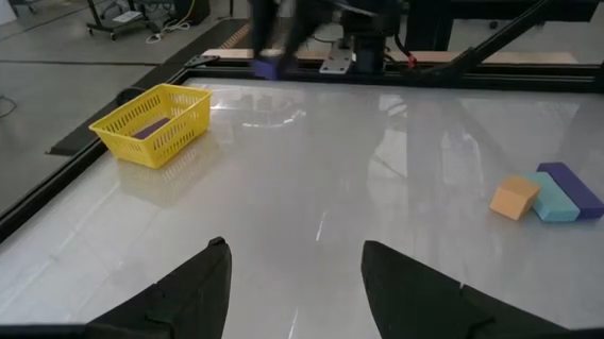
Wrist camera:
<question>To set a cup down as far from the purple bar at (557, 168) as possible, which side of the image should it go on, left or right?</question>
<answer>Left</answer>
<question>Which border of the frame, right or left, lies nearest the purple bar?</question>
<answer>Right</answer>
